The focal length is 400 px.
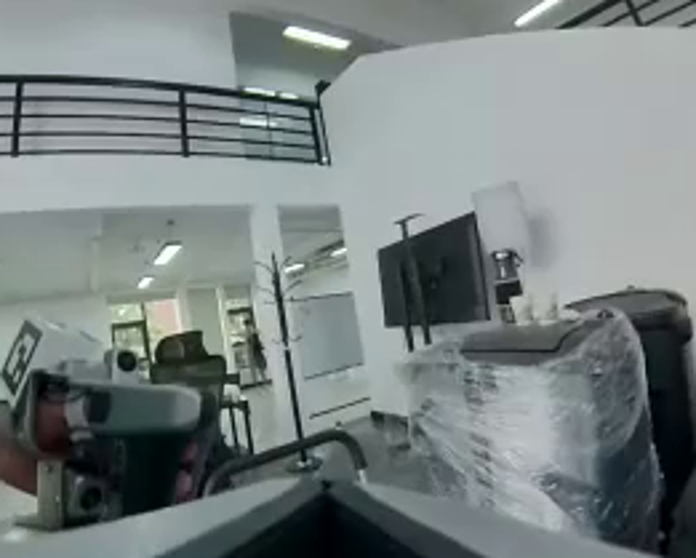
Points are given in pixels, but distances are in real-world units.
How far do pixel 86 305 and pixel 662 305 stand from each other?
7.847 m

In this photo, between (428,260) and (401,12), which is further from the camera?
(401,12)

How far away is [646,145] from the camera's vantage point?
1.797 m

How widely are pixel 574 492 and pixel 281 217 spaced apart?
396.2 centimetres

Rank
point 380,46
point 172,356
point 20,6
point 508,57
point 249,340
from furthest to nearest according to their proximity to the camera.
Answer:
point 249,340
point 380,46
point 20,6
point 508,57
point 172,356

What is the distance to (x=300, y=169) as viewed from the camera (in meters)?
4.079

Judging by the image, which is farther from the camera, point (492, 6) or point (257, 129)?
point (492, 6)

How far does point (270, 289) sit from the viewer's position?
135.70 inches

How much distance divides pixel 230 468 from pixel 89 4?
4688 mm

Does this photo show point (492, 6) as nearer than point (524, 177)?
No

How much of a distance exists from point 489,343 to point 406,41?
19.262 ft

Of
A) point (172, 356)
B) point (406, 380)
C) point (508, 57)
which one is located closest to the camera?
point (406, 380)

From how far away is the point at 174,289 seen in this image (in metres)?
7.698

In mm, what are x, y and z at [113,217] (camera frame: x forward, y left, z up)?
(3474, 2234, 595)

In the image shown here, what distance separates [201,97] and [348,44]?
3.391 m

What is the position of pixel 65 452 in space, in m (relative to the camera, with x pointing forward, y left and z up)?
(0.211, 0.180, -0.111)

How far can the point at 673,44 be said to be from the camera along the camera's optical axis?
158.9 centimetres

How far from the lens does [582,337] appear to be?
0.885 meters

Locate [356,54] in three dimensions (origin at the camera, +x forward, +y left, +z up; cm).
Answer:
(648.4, -16.2, 389.2)

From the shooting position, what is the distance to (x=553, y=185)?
2.269 meters

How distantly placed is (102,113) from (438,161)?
9.727 feet

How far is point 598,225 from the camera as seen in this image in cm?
206.8

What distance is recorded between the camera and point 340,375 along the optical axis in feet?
14.224
